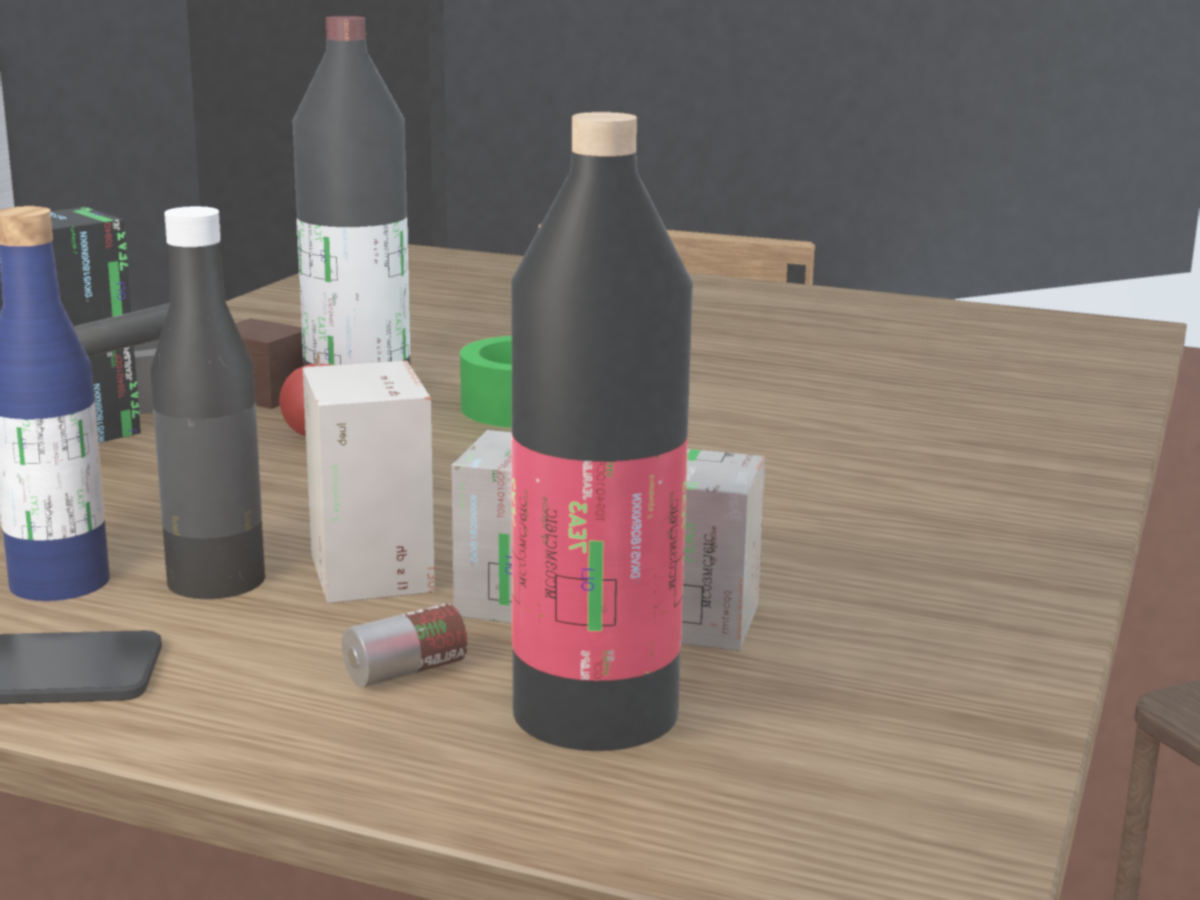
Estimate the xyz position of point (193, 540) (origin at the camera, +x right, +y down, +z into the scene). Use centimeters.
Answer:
(-24.3, 5.4, 99.1)

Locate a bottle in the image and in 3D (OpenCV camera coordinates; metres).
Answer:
[46, 426], at (-0.322, -0.014, 0.963)

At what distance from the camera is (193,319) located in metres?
0.958

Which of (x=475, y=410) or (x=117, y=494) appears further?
(x=475, y=410)

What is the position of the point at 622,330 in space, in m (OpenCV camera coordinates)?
(0.010, -0.055, 0.765)

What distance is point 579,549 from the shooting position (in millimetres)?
800

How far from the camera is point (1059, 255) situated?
5802 millimetres

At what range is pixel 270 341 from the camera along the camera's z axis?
134.6 centimetres

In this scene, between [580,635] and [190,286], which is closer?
[580,635]

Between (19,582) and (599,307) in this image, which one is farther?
(19,582)

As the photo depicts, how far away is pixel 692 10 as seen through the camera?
4898mm

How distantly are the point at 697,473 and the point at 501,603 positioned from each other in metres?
0.140

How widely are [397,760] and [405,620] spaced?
0.100m

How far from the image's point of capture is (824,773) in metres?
0.818

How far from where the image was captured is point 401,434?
3.209 ft

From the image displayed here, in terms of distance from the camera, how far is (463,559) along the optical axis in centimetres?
97.0

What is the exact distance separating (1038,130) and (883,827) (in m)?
5.164

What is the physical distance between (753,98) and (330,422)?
429.5cm
